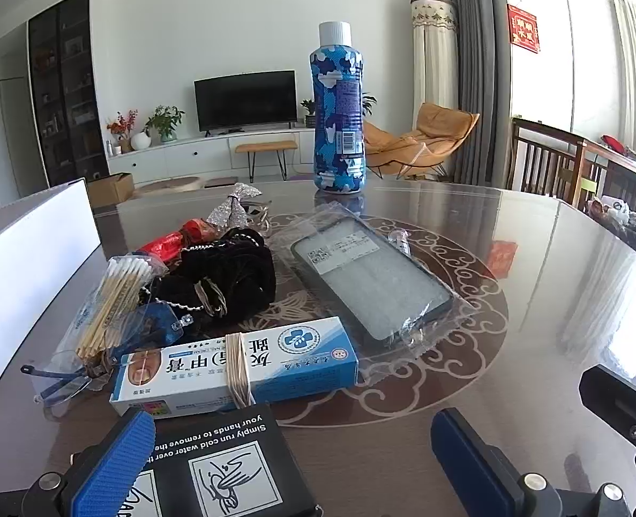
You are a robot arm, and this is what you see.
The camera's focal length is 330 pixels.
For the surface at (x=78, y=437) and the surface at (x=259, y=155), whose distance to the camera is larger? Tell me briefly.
The surface at (x=259, y=155).
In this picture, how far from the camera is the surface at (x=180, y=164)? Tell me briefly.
The surface at (x=180, y=164) sits about 265.2 centimeters away.
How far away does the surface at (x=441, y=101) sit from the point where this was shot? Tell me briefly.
It's roughly 246.7 centimeters from the lens.
